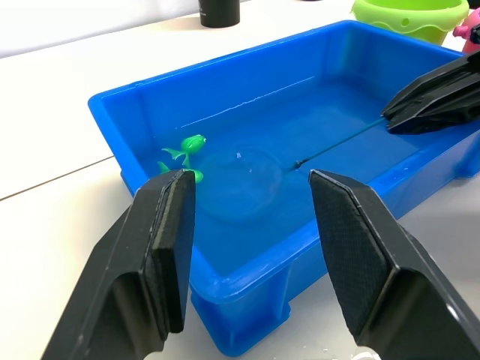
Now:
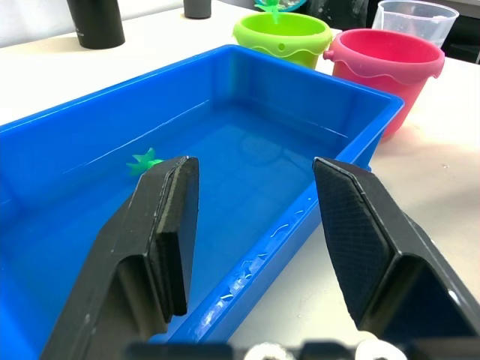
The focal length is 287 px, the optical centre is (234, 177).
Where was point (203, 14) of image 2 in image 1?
out of view
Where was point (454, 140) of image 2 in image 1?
out of view
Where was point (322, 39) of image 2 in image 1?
[455, 14]
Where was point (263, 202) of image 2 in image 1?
hidden
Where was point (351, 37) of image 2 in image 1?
out of view
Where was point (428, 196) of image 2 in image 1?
out of view
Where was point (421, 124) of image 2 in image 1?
out of view
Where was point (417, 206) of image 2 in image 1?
out of view
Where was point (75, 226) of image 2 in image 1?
hidden
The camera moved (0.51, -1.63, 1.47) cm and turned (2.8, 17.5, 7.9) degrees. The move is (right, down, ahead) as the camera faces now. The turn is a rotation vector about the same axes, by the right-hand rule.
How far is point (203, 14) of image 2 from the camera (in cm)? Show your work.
Same point in image 1: out of view, so can't triangulate
Estimated depth ≈ 69.1 cm
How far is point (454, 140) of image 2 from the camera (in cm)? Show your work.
Same point in image 1: out of view, so can't triangulate
Estimated depth ≈ 33.3 cm
